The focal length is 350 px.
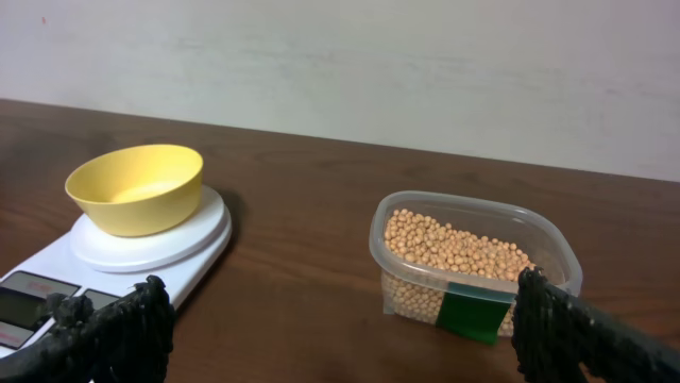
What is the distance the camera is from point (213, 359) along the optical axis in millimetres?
261

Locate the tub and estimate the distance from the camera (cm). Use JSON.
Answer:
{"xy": [476, 204], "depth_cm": 33.3}

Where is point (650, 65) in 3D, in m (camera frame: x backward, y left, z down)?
(-0.475, -0.437, -0.173)

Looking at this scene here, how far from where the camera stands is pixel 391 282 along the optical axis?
0.278 m

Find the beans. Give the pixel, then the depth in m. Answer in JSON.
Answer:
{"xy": [457, 246], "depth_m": 0.305}

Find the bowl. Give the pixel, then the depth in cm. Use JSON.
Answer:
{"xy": [136, 188], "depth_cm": 37.4}

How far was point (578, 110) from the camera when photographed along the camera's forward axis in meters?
0.522

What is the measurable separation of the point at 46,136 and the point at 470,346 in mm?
755

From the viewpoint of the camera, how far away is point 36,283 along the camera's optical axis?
0.957 feet

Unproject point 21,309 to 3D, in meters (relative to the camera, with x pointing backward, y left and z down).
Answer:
(-0.271, 0.249, 0.094)

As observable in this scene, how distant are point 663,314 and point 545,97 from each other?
0.334 m

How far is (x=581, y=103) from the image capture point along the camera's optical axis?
517 mm

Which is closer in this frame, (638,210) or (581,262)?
(581,262)

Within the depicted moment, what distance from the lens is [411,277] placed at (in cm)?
25.5

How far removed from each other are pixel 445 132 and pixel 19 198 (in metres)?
0.622

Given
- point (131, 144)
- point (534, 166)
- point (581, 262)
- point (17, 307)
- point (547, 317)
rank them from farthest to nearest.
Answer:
point (131, 144)
point (534, 166)
point (581, 262)
point (17, 307)
point (547, 317)

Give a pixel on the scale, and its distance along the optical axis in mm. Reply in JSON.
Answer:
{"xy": [191, 271], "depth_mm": 307}

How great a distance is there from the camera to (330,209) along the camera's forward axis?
1.442ft

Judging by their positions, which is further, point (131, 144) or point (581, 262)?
point (131, 144)

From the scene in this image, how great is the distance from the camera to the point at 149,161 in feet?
1.235

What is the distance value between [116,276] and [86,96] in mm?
562
